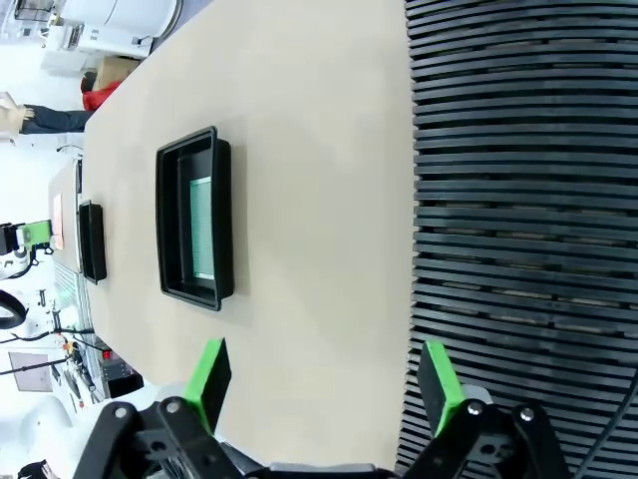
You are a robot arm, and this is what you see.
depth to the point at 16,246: 27.6 centimetres
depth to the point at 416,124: 20.6 centimetres
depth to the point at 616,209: 13.6 centimetres
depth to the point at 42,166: 250.0 centimetres
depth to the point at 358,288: 27.2 centimetres
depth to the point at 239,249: 36.5 centimetres
